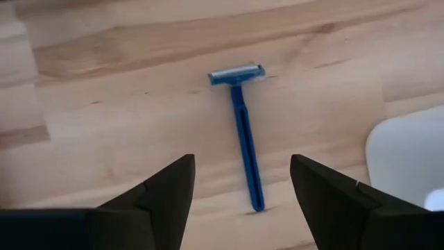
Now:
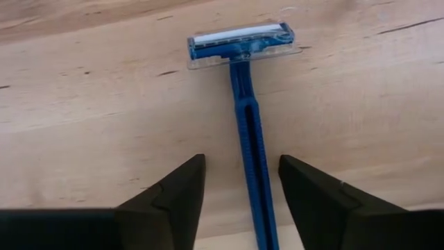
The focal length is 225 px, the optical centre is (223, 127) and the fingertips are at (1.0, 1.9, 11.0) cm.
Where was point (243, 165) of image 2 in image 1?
[239, 146]
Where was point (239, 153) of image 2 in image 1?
[237, 138]
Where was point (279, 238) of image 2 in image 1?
[264, 194]
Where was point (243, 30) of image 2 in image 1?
[238, 69]
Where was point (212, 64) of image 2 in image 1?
[221, 87]
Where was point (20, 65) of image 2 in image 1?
[105, 90]
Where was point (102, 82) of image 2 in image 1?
[155, 98]
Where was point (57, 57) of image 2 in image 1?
[128, 84]
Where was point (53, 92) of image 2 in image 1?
[124, 105]
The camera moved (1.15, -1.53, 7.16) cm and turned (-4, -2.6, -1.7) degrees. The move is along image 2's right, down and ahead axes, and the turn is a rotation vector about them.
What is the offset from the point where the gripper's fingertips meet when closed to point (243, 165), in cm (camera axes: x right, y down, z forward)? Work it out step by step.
Match in image 1: (239, 146)
Lens distortion: small
With the camera's turn undone = (239, 146) rotated by (4, 2.6, 1.7) degrees = (249, 131)
Parallax in y = 131 - 165 = -34 px
Pixels from centre = 131 - 127 = 4 px
Depth = (focal length × move down - pixels from centre × move ahead) / parallax = (225 × (-1.53) - 4 × 7.16) / (-34) = (-344.25 - 28.64) / (-34) = -372.89 / (-34) = 11.0 cm
Right of the camera = (x - centre x) × depth / focal length = (243 - 223) × 11.0 / 225 = 1.0 cm
Down from the camera = (y - centre y) × depth / focal length = (165 - 127) × 11.0 / 225 = 1.9 cm
From the fingertips = (right, down, depth) - fingertips = (1.0, 1.9, 11.0) - (1.0, 1.9, 11.0) = (0.0, 0.0, 0.0) cm
If I closed now, would that point be between the fingertips? yes
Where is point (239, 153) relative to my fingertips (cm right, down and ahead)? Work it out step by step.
Match in image 1: (237, 138)
Lens distortion: small
With the camera's turn undone = (237, 138) rotated by (4, 2.6, 1.7) degrees = (247, 123)
Parallax in y = 123 - 153 = -30 px
Pixels from centre = 123 - 127 = -4 px
Depth = (focal length × move down - pixels from centre × move ahead) / parallax = (225 × (-1.53) - (-4) × 7.16) / (-30) = (-344.25 - (-28.64)) / (-30) = -315.61 / (-30) = 10.5 cm
Right of the camera = (x - centre x) × depth / focal length = (239 - 223) × 10.5 / 225 = 0.7 cm
Down from the camera = (y - centre y) × depth / focal length = (153 - 127) × 10.5 / 225 = 1.2 cm
From the fingertips = (right, down, depth) - fingertips = (0.7, 1.2, 10.5) - (1.0, 1.9, 11.0) = (-0.3, -0.7, -0.5) cm
If I closed now, would that point be between the fingertips? yes
